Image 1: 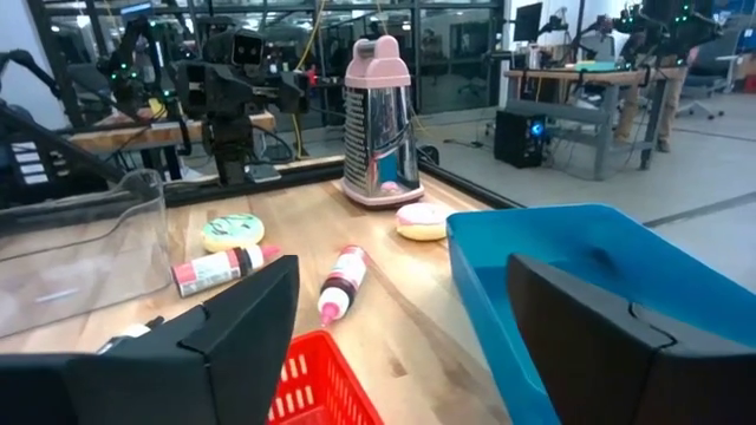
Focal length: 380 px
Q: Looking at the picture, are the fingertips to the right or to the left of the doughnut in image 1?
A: right
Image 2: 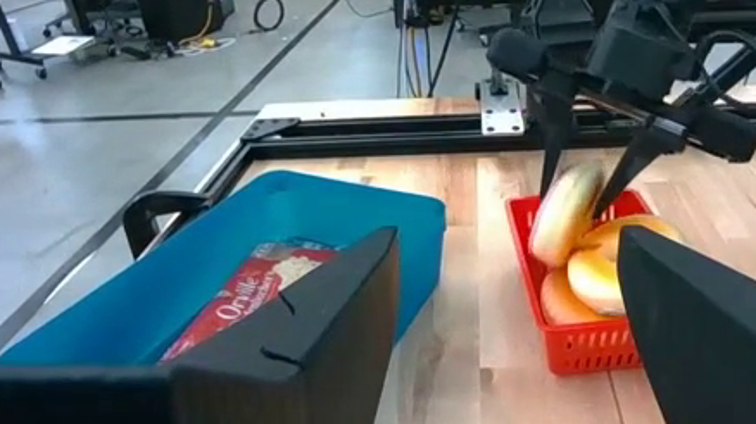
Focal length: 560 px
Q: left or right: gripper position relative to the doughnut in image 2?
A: left
